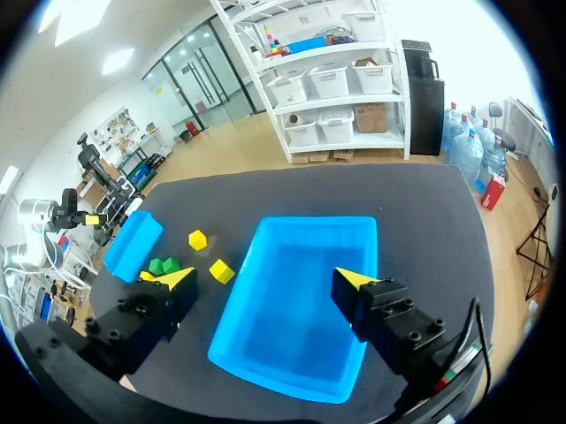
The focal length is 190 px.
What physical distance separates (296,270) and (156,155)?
15.319 feet

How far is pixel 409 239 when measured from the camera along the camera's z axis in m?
0.238

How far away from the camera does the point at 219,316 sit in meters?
0.275

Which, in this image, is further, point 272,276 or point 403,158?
point 403,158

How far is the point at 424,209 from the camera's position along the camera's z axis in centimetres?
25.3

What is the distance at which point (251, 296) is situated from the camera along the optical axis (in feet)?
0.809

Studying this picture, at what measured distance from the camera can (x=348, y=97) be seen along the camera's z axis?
1116mm

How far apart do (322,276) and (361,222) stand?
0.330 feet

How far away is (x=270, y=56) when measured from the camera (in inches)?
45.21

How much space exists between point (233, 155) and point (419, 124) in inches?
88.81

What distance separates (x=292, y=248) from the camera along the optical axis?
0.306 metres

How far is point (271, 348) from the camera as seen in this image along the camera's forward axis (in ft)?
0.681

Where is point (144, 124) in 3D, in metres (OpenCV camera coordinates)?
(-3.215, -2.063, 3.570)

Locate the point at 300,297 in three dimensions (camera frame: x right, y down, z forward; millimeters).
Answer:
(41, 133, 250)

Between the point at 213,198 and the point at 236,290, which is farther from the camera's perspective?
the point at 213,198

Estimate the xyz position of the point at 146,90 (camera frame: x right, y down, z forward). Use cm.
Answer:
(-323.9, -299.6, 328.6)

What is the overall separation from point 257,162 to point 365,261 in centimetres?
198.9

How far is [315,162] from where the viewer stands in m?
1.691

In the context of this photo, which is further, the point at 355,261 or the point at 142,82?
the point at 142,82

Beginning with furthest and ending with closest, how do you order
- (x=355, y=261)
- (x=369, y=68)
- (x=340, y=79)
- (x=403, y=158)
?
(x=403, y=158), (x=340, y=79), (x=369, y=68), (x=355, y=261)

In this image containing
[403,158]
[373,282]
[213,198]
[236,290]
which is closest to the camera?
[373,282]

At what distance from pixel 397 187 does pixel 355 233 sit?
0.556ft

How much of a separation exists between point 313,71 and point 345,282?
1615 mm
